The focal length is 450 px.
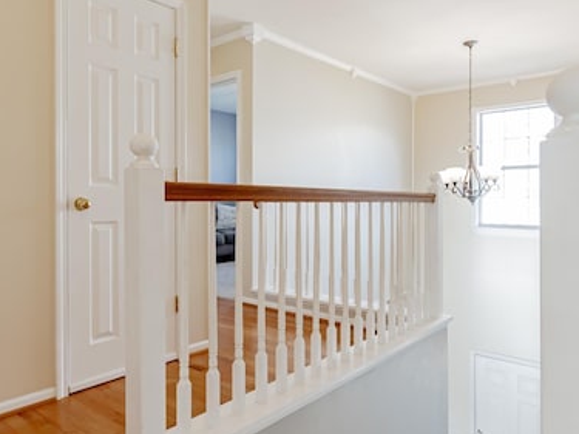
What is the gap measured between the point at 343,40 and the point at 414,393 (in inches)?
126

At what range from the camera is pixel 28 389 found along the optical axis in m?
2.09

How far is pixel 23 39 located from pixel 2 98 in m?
0.29

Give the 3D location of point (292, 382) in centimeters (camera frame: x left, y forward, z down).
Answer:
(-2, 188, 68)

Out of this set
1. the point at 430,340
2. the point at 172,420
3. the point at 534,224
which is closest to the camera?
the point at 172,420

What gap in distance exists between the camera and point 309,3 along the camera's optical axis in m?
3.45

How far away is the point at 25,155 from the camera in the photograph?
2.05m

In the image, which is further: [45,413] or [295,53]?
[295,53]

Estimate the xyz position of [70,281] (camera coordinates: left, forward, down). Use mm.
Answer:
(1039, 2202, 306)

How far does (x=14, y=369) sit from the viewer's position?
6.72 feet

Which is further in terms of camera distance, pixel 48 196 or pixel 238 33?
pixel 238 33

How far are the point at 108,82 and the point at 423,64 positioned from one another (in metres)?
3.73

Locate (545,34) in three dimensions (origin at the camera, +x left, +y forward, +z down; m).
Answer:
(-2.35, 3.98, -1.67)

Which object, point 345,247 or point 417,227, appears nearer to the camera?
point 345,247

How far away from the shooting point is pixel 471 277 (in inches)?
216

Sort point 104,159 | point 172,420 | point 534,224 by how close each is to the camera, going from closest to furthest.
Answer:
point 172,420 → point 104,159 → point 534,224

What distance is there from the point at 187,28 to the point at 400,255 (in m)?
1.82

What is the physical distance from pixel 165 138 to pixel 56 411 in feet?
4.71

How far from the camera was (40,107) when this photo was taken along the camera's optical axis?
2.09m

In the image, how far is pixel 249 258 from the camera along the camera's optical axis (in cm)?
430

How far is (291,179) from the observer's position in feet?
14.4

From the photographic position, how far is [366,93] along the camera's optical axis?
17.6 ft

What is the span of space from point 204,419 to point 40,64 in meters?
1.70
